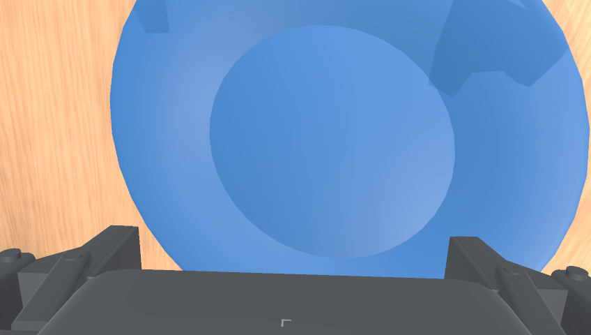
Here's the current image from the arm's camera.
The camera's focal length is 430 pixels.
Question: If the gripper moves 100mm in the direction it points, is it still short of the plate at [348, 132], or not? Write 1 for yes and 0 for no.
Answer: 0

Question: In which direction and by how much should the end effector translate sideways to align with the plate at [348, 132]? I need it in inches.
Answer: right 0.9in

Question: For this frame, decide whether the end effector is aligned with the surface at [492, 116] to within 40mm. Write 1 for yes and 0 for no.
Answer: 0

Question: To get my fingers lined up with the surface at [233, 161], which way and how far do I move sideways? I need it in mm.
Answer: left 31mm

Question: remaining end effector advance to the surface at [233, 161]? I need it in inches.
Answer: 3.3in

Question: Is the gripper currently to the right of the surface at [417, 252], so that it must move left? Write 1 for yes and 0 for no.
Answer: 0

